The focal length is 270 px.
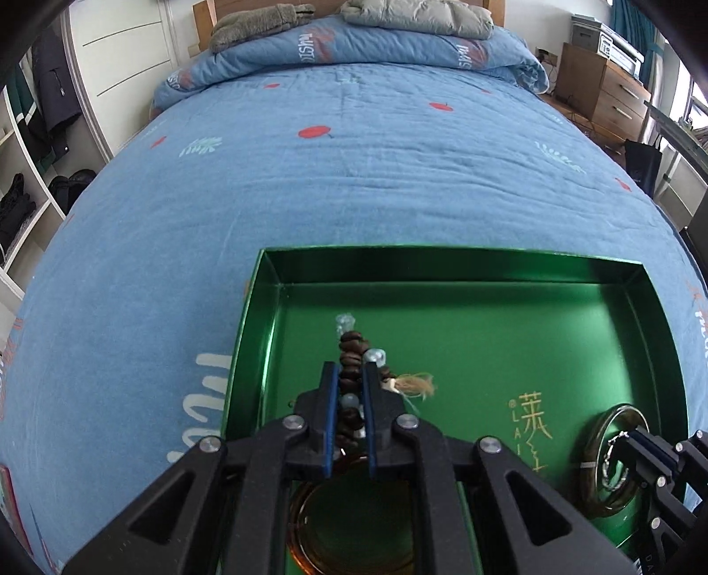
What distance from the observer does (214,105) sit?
48.4 centimetres

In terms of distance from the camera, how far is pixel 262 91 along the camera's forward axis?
49.5 centimetres

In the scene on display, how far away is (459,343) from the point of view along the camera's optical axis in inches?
5.48

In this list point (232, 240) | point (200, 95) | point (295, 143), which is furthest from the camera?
point (200, 95)

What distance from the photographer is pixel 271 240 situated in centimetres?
19.2

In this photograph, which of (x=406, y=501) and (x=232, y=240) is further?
(x=232, y=240)

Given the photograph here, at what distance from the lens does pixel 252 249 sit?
7.38 inches

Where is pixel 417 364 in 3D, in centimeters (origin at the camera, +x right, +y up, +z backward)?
(3.4, -3.4, -13.5)

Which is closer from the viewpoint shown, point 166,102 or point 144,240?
point 144,240

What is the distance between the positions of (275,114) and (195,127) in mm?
188

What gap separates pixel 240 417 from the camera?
0.10m

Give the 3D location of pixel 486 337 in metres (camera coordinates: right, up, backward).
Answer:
(0.077, -0.022, -0.140)

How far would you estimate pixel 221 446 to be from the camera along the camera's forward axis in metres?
0.07

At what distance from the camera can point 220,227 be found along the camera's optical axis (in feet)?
0.67

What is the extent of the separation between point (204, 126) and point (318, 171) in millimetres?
348

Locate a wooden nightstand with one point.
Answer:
[602, 89]

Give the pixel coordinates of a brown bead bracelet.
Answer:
(352, 350)

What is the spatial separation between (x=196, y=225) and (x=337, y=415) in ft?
0.67

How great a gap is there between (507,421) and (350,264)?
122mm

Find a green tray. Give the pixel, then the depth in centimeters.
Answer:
(487,266), 14.5 centimeters
